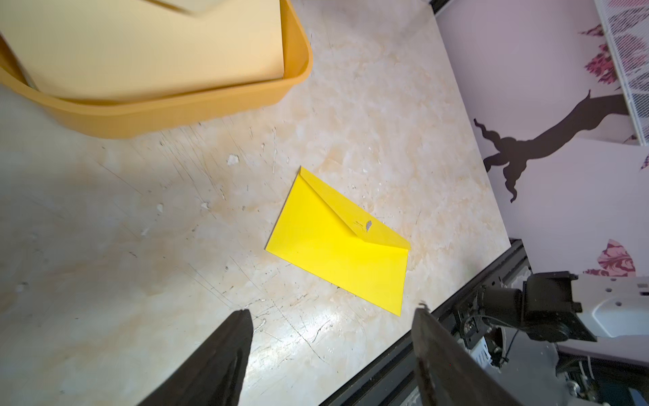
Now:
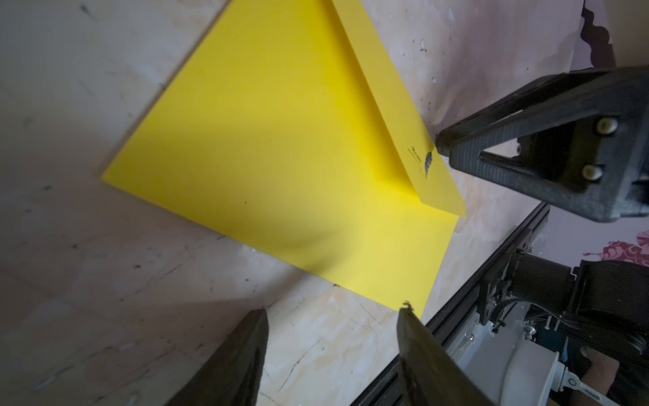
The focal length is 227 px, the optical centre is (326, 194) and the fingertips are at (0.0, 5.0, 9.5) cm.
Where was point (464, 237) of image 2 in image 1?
[419, 274]
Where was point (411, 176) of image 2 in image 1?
[357, 233]
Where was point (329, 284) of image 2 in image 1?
[334, 287]
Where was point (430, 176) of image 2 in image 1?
[370, 230]
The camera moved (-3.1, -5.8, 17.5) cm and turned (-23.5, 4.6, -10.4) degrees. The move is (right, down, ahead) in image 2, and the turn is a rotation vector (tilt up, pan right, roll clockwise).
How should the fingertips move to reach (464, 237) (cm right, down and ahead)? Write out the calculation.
Match in image 1: (419, 274)
Lens distortion: small
With the camera's turn undone = (419, 274) rotated by (23.5, -4.6, 10.4) degrees = (387, 190)
Disparity in x = 387 − 464 = -77 px
Pixels from centre = 387 − 326 = 61 px
Depth = (focal length × move right − pixels from centre × move ahead) / disparity = (227 × (-3.1) − 61 × 17.5) / (-77) = (-703.7 − 1067.5) / (-77) = -1771.2 / (-77) = 23.0 cm
Right of the camera ≈ 13.9 cm
Down from the camera ≈ 4.1 cm
From the fingertips = (right, down, depth) − fingertips = (13.9, 4.1, 23.0) − (0.0, 5.0, 9.5) = (13.9, -0.9, 13.5) cm
Between the fingers? no
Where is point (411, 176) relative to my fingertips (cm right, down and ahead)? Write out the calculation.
Match in image 1: (357, 233)
Lens distortion: small
With the camera's turn undone = (357, 233) rotated by (23.5, -4.6, 10.4) degrees = (340, 142)
Disparity in x = 340 − 411 = -71 px
Pixels from centre = 340 − 326 = 14 px
Depth = (focal length × move right − pixels from centre × move ahead) / disparity = (227 × (-3.1) − 14 × 17.5) / (-71) = (-703.7 − 245) / (-71) = -948.7 / (-71) = 13.4 cm
Right of the camera = (x − centre x) × depth / focal length = (411 − 326) × 13.4 / 227 = 5.0 cm
Down from the camera = (y − centre y) × depth / focal length = (176 − 194) × 13.4 / 227 = -1.1 cm
From the fingertips = (right, down, depth) − fingertips = (5.0, -1.1, 13.4) − (0.0, 5.0, 9.5) = (5.0, -6.1, 3.9) cm
Between the fingers? no
